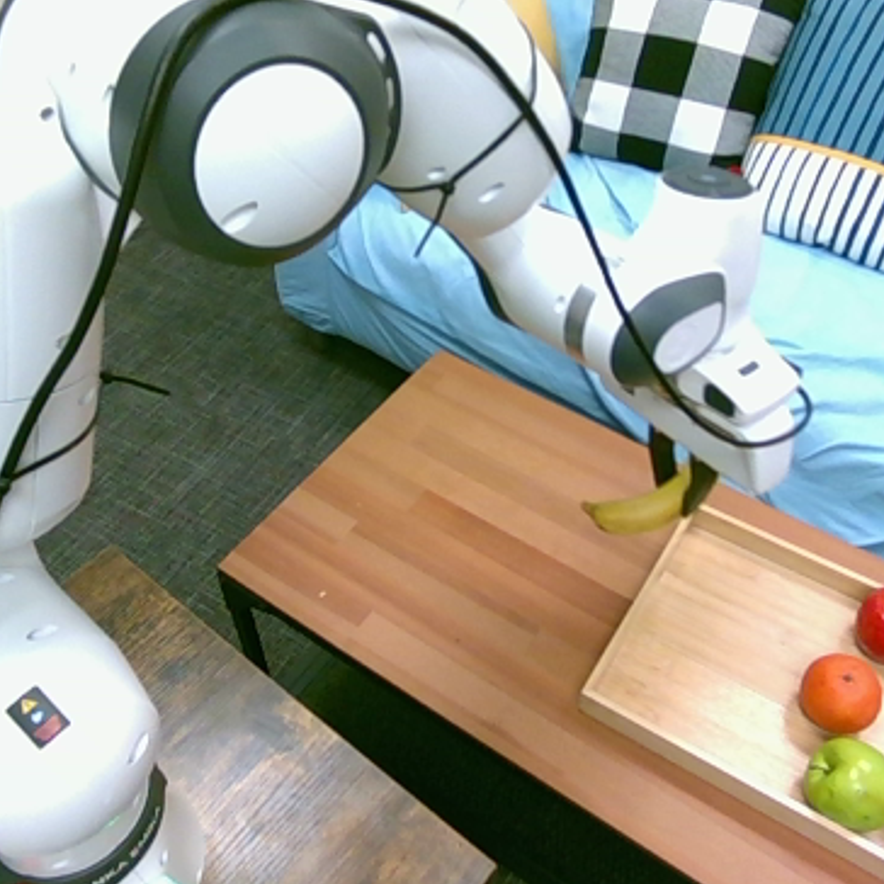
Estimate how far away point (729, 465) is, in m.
0.83
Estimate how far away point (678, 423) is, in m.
0.87
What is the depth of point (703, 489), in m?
0.91
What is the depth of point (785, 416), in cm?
79.2
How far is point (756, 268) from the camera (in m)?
0.74
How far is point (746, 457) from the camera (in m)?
0.81
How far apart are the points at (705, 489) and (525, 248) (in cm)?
31.4
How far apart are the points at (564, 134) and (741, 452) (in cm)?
38.9
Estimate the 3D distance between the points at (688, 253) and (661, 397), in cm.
20.1
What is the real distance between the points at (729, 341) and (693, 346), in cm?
7.8
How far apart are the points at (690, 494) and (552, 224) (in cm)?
31.4
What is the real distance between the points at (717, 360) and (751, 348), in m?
0.04
